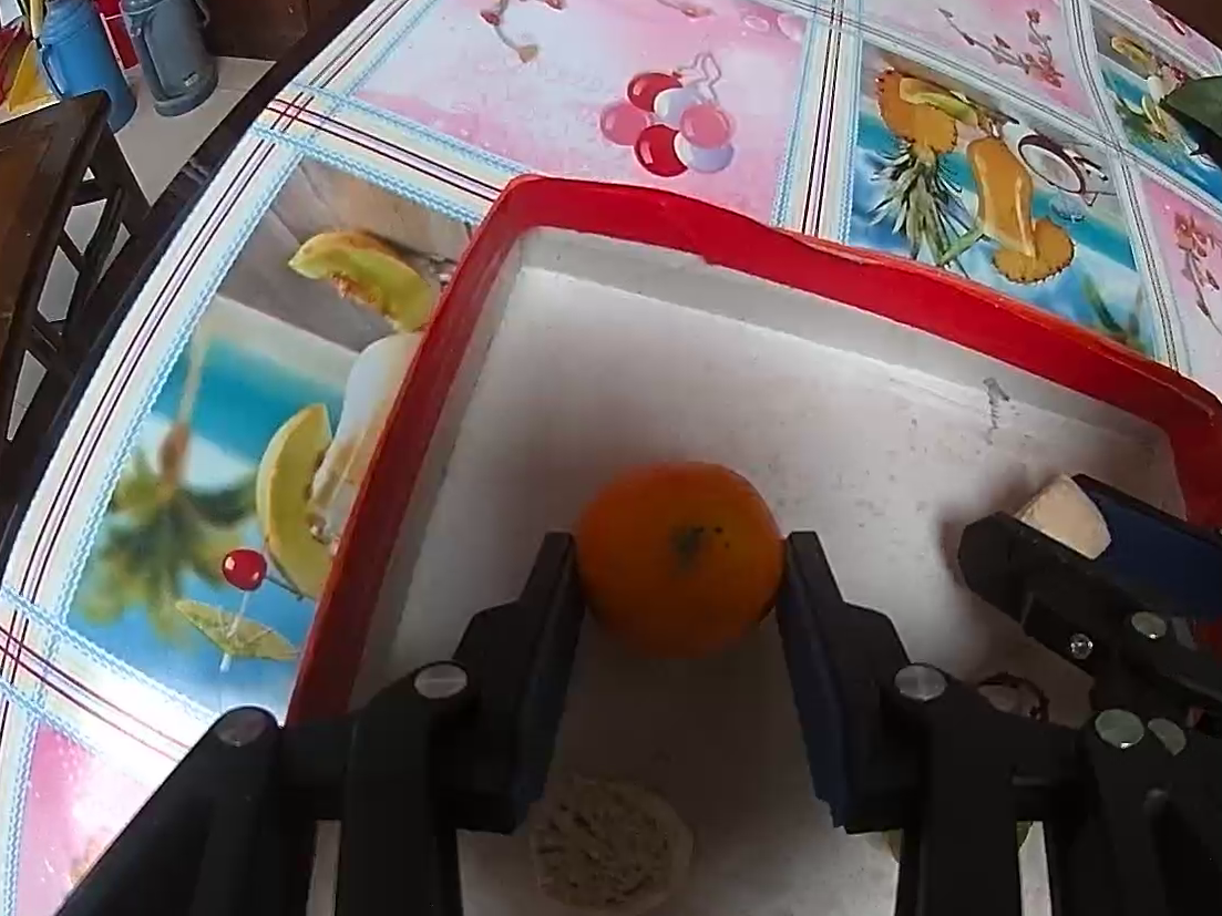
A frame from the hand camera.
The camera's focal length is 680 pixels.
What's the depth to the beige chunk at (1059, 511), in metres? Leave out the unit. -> 0.125
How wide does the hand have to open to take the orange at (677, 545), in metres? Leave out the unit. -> 0.033
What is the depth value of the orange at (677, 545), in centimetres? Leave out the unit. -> 9.8
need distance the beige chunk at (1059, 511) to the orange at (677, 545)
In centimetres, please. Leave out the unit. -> 8.5
